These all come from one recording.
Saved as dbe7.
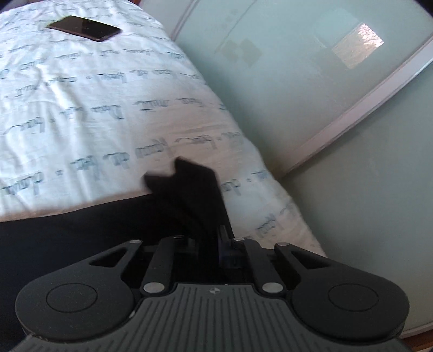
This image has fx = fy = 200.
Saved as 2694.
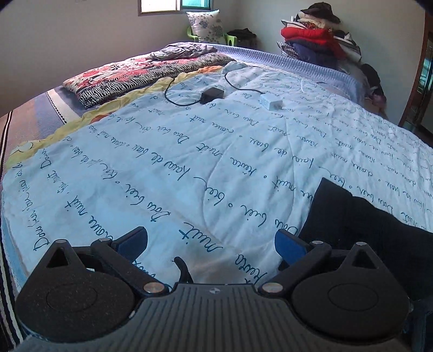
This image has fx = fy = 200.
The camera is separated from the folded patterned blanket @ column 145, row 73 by 759 millimeters.
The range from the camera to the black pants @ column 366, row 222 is 208 millimeters.
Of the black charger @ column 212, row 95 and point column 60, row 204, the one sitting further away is the black charger @ column 212, row 95.
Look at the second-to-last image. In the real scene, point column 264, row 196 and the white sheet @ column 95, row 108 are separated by 227 millimeters, point to point.
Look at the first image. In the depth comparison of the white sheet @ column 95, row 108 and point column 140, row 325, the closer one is point column 140, row 325.
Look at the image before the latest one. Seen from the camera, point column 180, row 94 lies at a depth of 260 millimeters.
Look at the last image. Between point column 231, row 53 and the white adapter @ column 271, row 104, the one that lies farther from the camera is point column 231, row 53.
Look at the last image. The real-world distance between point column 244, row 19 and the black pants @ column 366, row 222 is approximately 3177 millimeters.
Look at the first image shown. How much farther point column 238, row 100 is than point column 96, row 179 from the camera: 429 millimeters.
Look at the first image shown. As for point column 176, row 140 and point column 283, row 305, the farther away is point column 176, row 140.
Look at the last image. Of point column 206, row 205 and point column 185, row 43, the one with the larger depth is point column 185, row 43.
